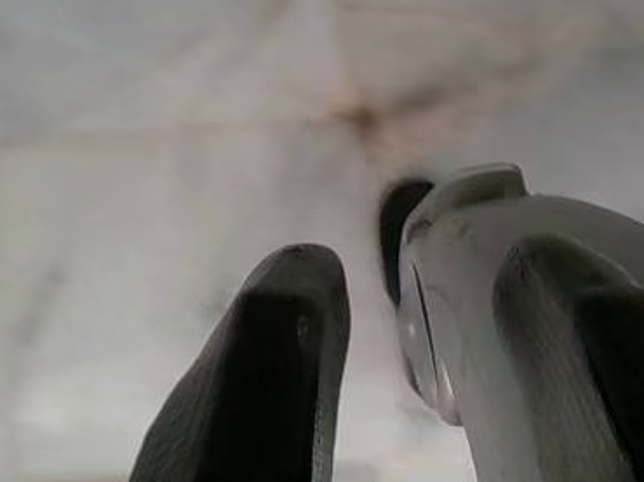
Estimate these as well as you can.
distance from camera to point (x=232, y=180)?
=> 65.0 cm
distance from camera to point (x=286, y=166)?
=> 64.3 cm
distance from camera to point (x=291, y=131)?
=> 64.0 cm
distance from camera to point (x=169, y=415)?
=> 6.9 cm
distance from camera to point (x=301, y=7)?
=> 62.9 cm
